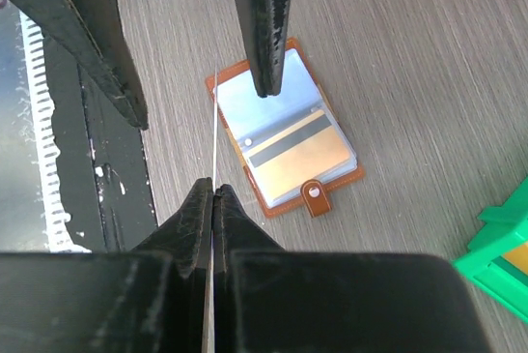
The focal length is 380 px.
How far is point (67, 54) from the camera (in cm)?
44.3
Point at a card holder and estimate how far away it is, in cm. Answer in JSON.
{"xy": [294, 153], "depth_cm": 36.6}
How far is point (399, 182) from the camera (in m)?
0.351
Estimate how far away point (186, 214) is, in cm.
10.6
